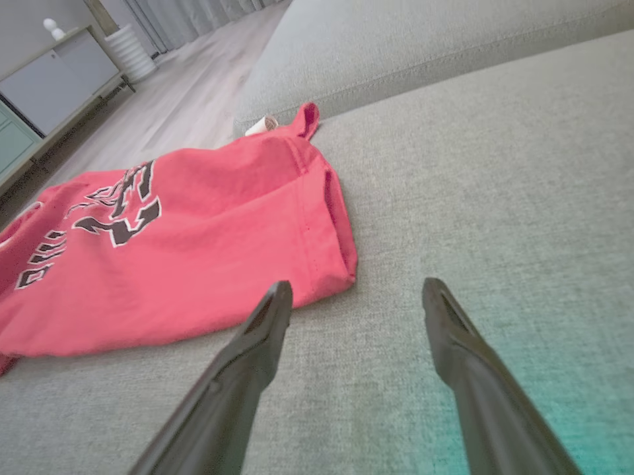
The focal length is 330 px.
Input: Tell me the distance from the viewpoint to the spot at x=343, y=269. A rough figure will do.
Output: The z-distance from the camera to the spot at x=343, y=269 is 0.13 m.
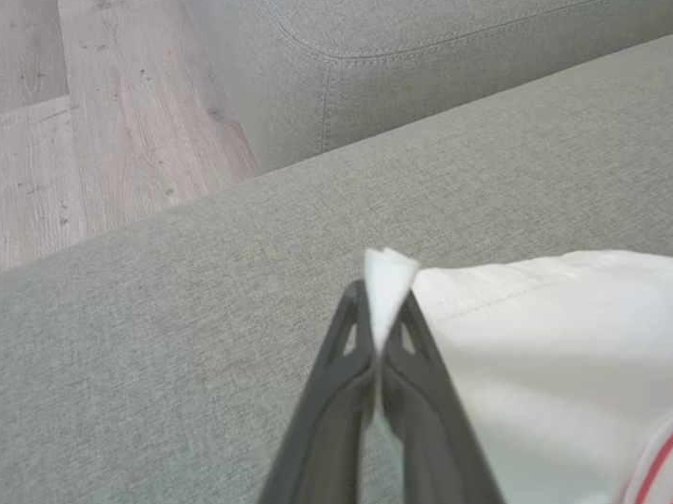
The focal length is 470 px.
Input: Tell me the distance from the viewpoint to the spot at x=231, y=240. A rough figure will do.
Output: The z-distance from the camera to the spot at x=231, y=240 is 0.23 m.
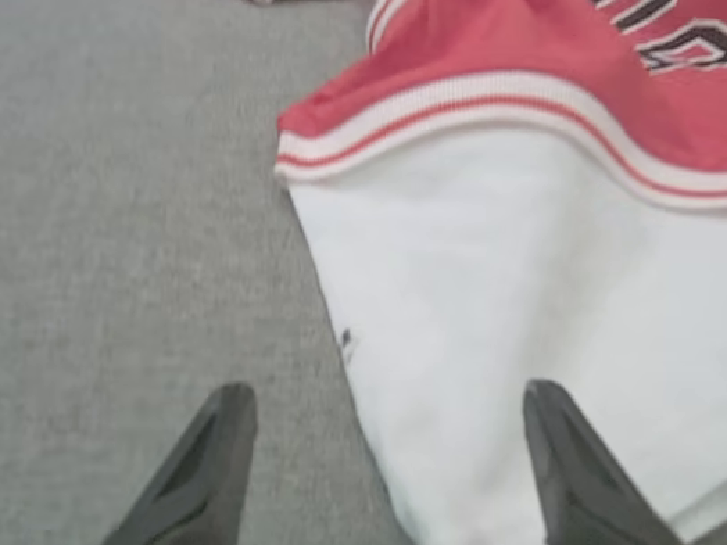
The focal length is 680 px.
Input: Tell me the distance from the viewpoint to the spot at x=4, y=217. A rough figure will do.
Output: The z-distance from the camera to the spot at x=4, y=217 is 0.17 m.
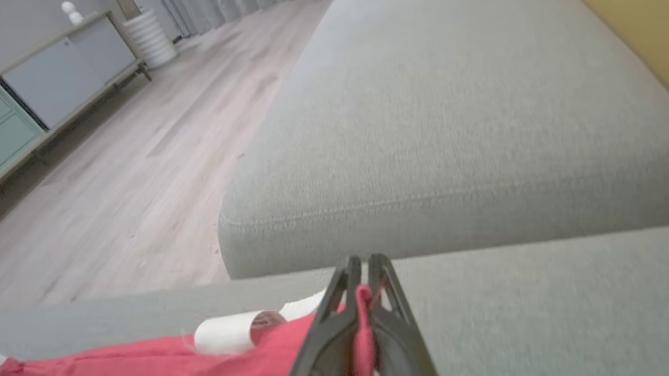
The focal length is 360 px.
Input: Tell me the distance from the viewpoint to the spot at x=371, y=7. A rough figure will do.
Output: The z-distance from the camera to the spot at x=371, y=7 is 0.82 m.
